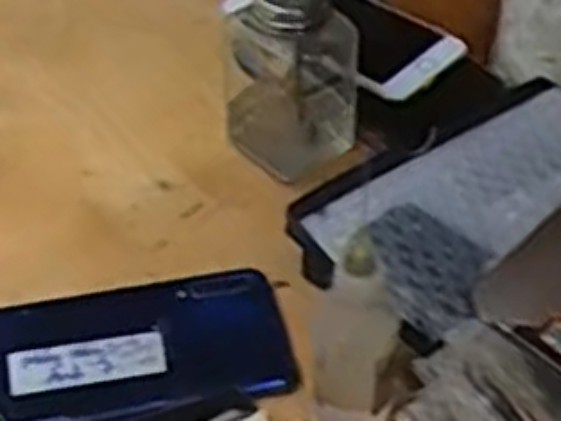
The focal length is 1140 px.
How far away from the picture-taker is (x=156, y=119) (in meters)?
0.638

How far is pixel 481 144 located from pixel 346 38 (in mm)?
88

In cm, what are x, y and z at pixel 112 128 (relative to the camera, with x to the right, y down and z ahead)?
(-8.8, -4.3, 63.5)

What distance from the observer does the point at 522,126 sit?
554 millimetres

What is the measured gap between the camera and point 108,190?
0.602 m

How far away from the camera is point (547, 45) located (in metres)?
0.608

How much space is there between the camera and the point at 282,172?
2.023 ft

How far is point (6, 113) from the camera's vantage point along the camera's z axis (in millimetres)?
643

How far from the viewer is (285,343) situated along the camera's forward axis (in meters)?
0.523

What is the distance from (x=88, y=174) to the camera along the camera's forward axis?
0.608 m

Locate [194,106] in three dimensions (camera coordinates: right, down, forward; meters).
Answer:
(-0.045, -0.056, 0.643)

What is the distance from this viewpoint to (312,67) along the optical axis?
0.585 m

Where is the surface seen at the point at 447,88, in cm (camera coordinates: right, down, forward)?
(9.1, -6.6, 62.1)
